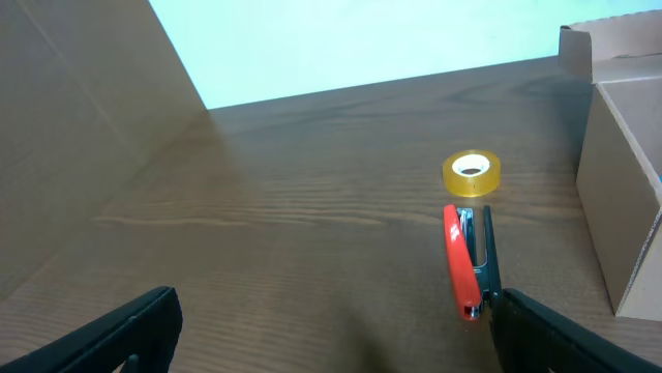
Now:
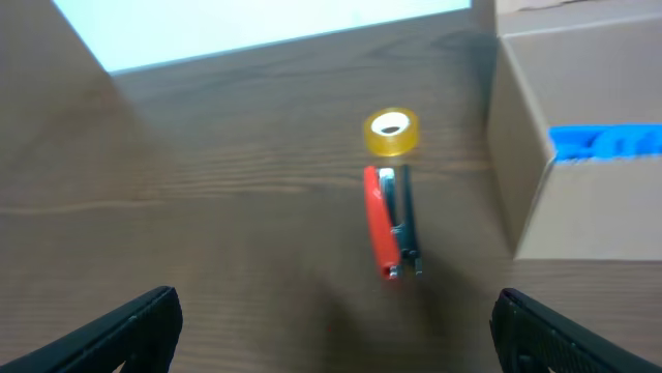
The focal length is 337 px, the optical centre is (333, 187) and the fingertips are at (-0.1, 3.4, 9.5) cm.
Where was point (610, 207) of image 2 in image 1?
out of view
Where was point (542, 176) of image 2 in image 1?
[654, 225]
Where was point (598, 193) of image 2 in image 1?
out of view
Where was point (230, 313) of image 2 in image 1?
[305, 334]
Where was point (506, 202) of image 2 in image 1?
[602, 253]
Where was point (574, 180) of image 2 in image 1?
out of view
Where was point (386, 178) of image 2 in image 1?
[466, 218]
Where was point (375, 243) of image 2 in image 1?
[455, 280]
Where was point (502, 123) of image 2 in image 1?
[596, 171]
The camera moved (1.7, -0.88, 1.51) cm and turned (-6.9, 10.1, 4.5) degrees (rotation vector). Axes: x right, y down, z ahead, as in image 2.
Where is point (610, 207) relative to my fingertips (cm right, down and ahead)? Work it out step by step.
Match in image 1: out of view, so can't triangulate
Depth: about 19.2 cm
Right of the camera: about 16.1 cm
Down from the camera: about 1.2 cm
Offset = (right, down, depth) - fingertips = (16.1, 1.2, 19.2) - (-0.1, 3.4, 9.5) = (16.2, -2.2, 9.7) cm
Between the fingers? no
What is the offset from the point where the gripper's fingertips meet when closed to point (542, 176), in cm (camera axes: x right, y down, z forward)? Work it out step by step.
Match in image 1: (654, 225)
Lens distortion: small
With the camera's turn undone = (654, 225) rotated by (6.9, -10.1, -4.5) degrees = (556, 162)
Disparity in x = 556 - 542 = 14 px
Pixels from centre = 556 - 333 = 223 px
Depth = (focal length * move right - pixels from centre * move ahead) / disparity = (337 * 1.7 - 223 * 1.51) / 14 = (572.9 - 336.73) / 14 = 236.17 / 14 = 16.9 cm
Right of the camera = (x - centre x) * depth / focal length = (542 - 333) * 16.9 / 337 = 10.5 cm
Down from the camera = (y - centre y) * depth / focal length = (176 - 187) * 16.9 / 337 = -0.6 cm
Offset = (right, down, depth) - fingertips = (10.5, -0.6, 16.9) - (-0.1, 3.4, 9.5) = (10.6, -4.0, 7.4) cm
Between the fingers? no
